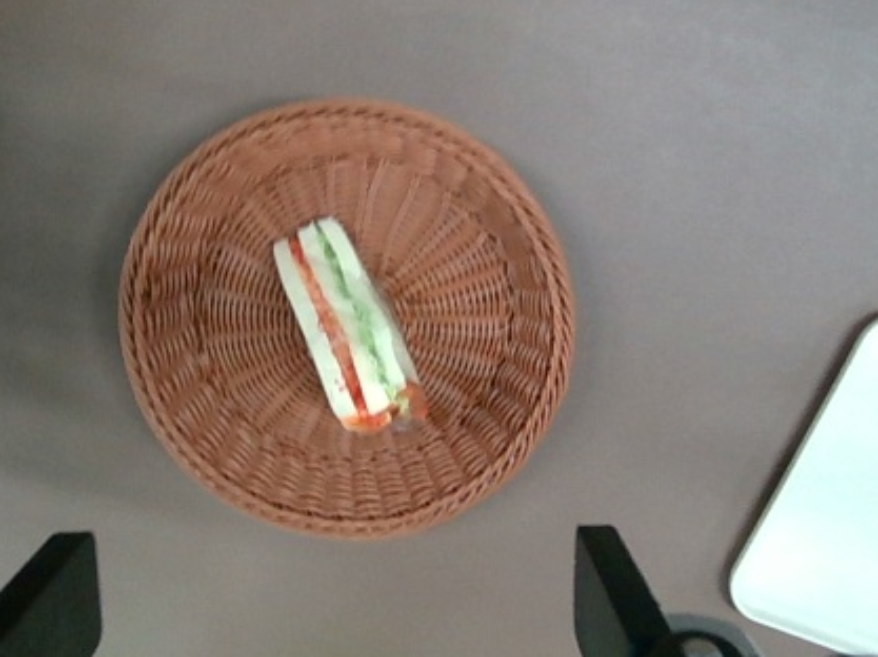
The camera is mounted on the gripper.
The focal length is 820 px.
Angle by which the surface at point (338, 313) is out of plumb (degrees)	38
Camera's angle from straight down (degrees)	17
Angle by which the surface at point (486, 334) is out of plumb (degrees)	88
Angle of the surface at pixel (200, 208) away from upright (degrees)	32
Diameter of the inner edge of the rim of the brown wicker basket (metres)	0.272
